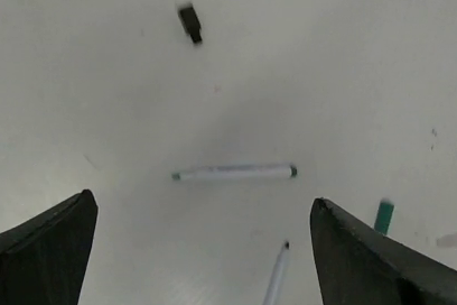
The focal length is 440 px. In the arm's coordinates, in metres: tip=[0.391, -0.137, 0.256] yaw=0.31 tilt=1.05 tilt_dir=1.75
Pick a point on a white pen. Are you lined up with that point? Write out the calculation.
White pen: at (280, 268)
Spot straight below the gripper: (157, 216)
Gap right in the image ≈ 0.112 m
Gap up in the image ≈ -0.044 m
Image right, in the arm's axes = (cos(yaw), sin(yaw)) = (cos(0.31), sin(0.31)) = (0.952, 0.305)
Image up, in the arm's axes = (-sin(yaw), cos(yaw)) = (-0.305, 0.952)
Move = gap right × image right + gap up × image up = 0.112 × (0.952, 0.305) + (-0.044) × (-0.305, 0.952) = (0.120, -0.008) m
Target = tip + move = (0.391, -0.137) + (0.120, -0.008) = (0.511, -0.145) m
Length of the move = √(0.120² + (-0.008)²) = 0.120 m
Lined up (within 0.02 m)? 0.120 ≥ 0.02, so no
